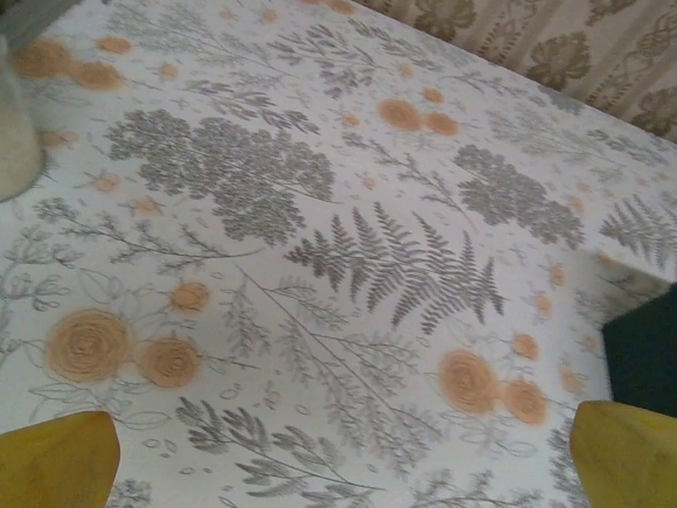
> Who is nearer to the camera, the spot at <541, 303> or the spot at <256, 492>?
spot at <256, 492>
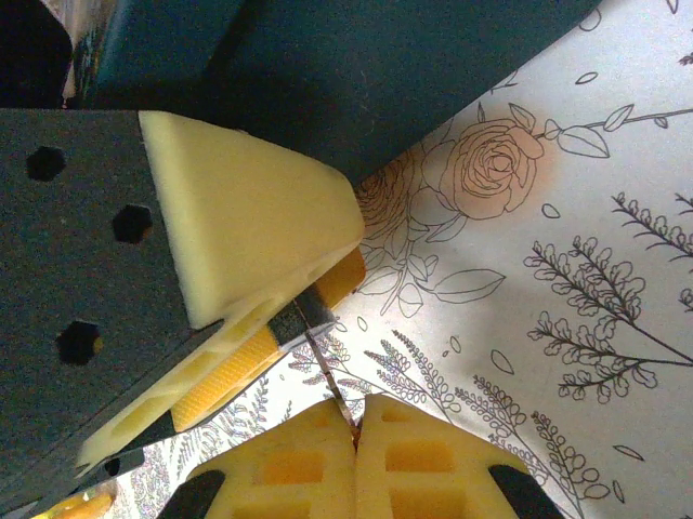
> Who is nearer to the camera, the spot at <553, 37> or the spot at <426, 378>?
spot at <553, 37>
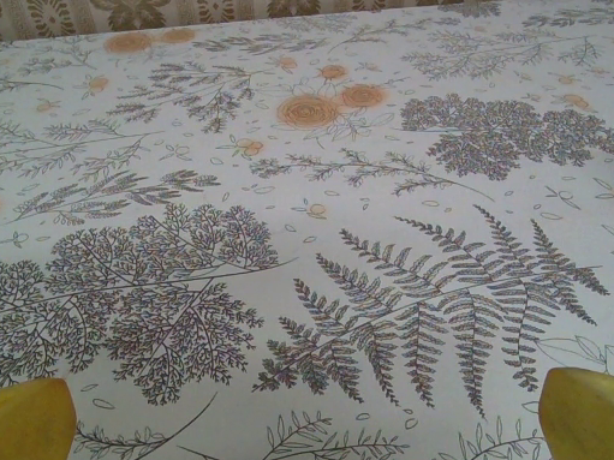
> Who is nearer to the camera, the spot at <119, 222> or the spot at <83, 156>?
spot at <119, 222>
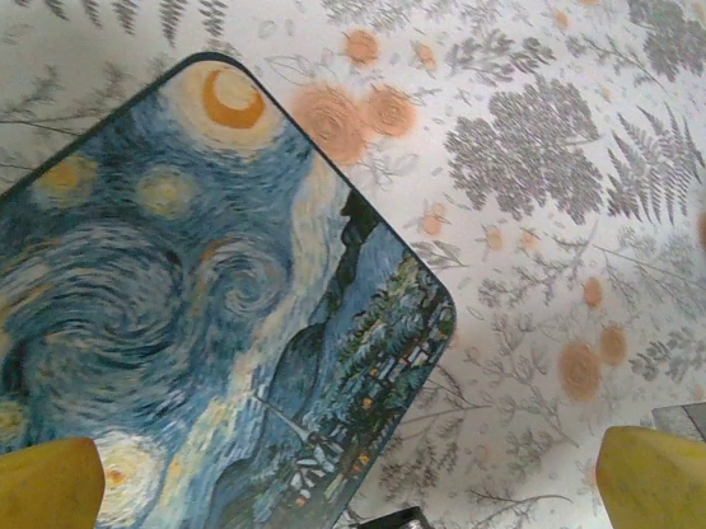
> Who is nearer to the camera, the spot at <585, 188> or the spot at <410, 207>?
spot at <410, 207>
